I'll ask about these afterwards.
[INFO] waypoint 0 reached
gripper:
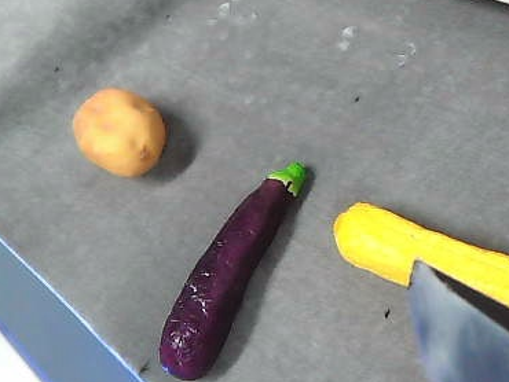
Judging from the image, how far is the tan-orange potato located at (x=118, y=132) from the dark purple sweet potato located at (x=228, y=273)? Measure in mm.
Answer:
137
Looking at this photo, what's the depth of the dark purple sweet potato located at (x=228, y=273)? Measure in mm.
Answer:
397
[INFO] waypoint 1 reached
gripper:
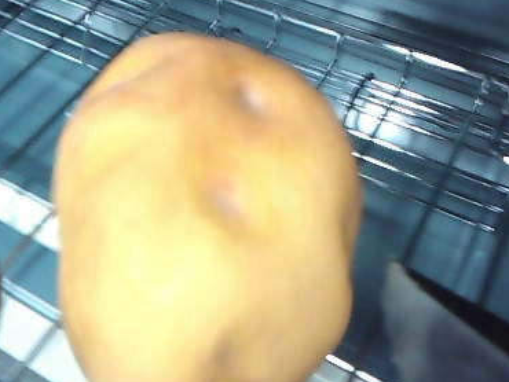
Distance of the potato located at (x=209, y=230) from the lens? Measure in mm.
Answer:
109
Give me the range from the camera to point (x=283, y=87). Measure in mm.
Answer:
131
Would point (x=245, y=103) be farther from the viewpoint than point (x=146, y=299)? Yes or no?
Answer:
yes
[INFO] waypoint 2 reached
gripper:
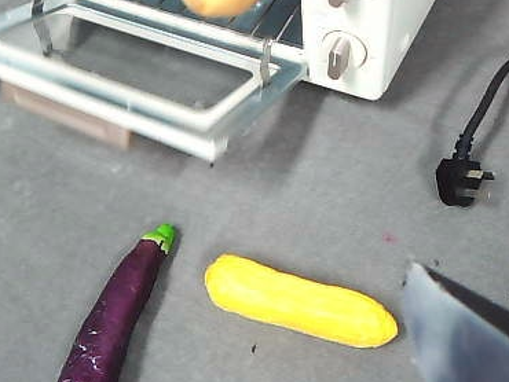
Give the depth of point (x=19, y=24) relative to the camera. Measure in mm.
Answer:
598
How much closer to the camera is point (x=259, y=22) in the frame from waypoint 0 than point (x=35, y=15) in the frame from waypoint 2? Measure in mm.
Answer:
89
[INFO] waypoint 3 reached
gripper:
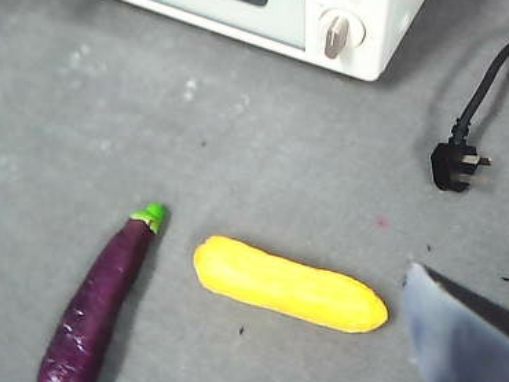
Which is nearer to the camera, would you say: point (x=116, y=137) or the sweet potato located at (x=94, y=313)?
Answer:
sweet potato located at (x=94, y=313)
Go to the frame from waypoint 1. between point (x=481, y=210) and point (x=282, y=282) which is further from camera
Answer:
point (x=481, y=210)
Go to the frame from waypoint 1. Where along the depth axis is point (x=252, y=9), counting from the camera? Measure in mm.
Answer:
327
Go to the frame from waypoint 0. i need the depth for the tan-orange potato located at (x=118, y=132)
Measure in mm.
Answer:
448
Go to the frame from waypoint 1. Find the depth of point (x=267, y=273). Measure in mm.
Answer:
111
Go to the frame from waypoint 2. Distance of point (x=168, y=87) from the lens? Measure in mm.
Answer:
589
